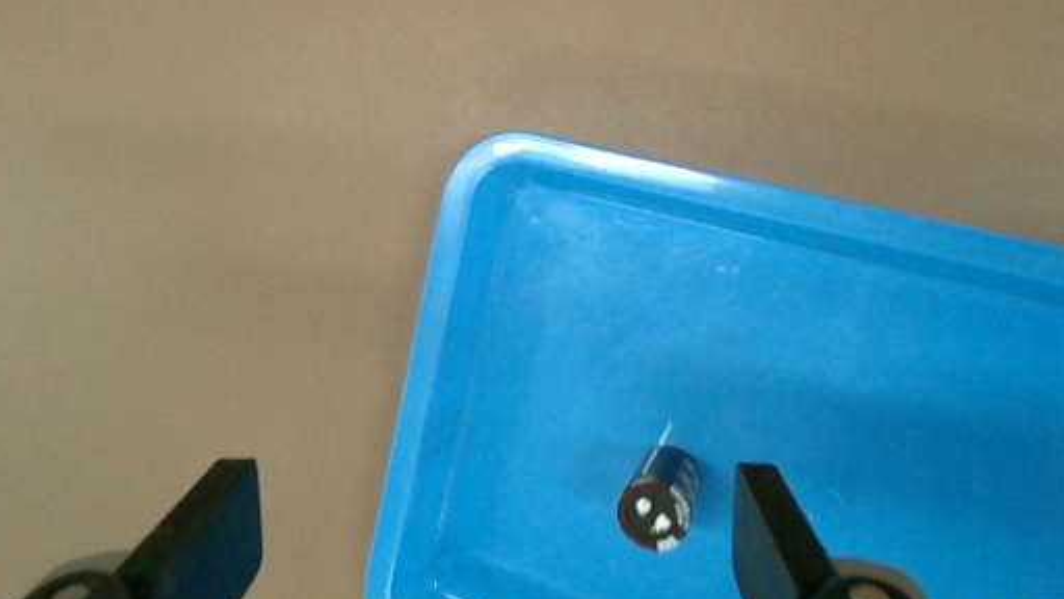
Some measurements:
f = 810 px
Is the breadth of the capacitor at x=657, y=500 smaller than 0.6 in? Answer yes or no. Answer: No.
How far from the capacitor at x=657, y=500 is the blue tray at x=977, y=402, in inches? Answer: Roughly 5.5 in.
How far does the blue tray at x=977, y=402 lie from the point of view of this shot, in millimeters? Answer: Roughly 334 mm.
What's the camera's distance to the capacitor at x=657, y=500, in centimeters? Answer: Roughly 32.7 cm.
